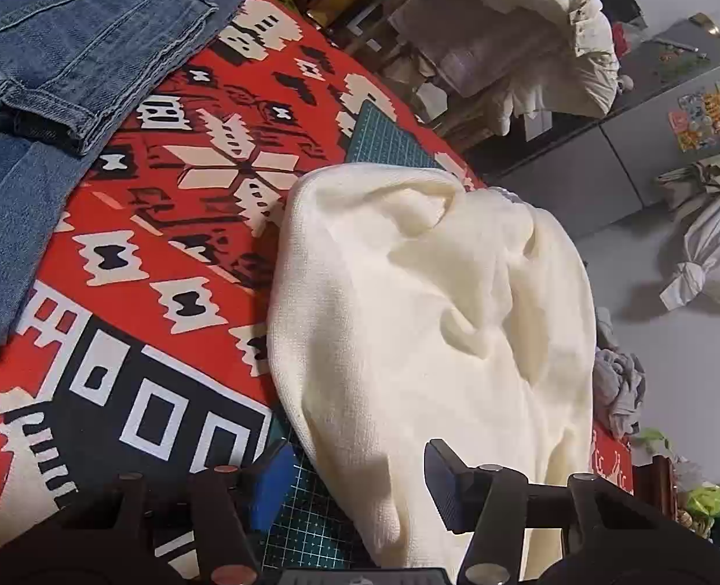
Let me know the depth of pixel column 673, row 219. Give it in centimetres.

I'd estimate 145.2 centimetres.

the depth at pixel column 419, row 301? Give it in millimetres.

About 290 millimetres from the camera.

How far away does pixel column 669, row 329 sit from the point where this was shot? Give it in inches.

Roughly 53.0 inches.

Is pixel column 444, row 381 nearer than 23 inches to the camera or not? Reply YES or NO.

YES

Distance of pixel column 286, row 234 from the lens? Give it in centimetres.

Pixel column 286, row 234 sits about 20.1 centimetres away.

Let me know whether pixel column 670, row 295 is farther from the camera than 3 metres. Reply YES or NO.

NO

